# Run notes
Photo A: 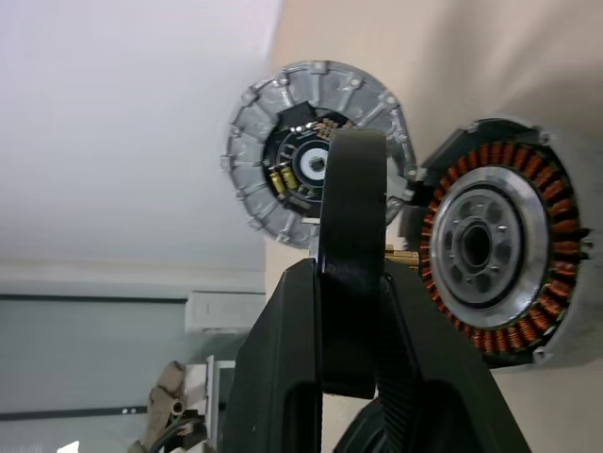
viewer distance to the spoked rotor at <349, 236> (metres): 0.08
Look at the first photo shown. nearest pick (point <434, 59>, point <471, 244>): point <471, 244>
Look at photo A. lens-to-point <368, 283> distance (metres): 0.08
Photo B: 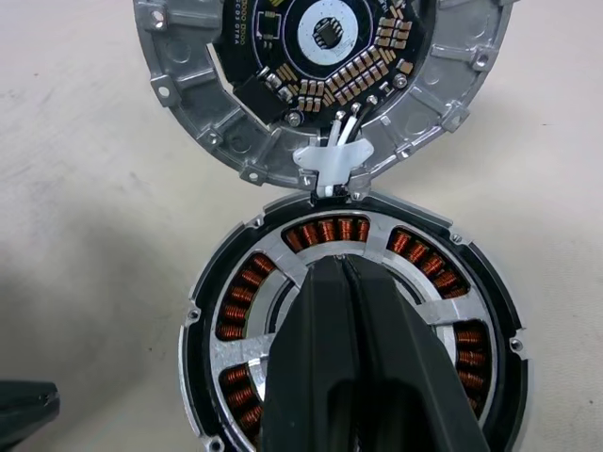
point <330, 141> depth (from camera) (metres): 0.11
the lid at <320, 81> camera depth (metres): 0.11
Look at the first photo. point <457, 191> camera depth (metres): 0.15
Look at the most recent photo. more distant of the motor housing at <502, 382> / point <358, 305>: motor housing at <502, 382>
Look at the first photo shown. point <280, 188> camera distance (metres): 0.18
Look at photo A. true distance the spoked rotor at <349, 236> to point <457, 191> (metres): 0.09
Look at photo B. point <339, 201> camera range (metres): 0.13
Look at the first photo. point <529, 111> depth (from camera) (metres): 0.15
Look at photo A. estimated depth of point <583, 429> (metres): 0.12
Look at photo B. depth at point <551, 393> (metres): 0.12
